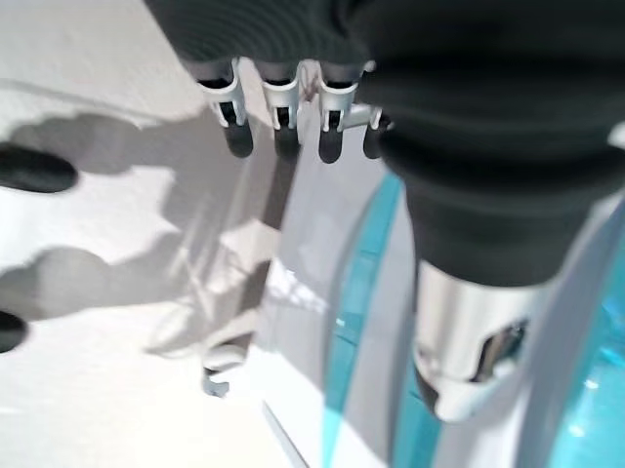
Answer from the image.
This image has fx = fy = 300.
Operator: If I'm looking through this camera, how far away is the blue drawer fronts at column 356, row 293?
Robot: about 15.4 inches
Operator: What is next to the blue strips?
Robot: White panels
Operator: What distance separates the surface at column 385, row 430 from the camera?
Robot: about 12.4 inches
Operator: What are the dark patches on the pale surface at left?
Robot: Shadows
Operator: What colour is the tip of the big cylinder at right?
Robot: The tip is silver.
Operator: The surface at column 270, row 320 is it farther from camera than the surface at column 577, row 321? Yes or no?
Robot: yes
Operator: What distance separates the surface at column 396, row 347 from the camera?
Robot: about 12.6 inches
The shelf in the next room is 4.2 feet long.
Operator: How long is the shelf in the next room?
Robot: 4.2 feet
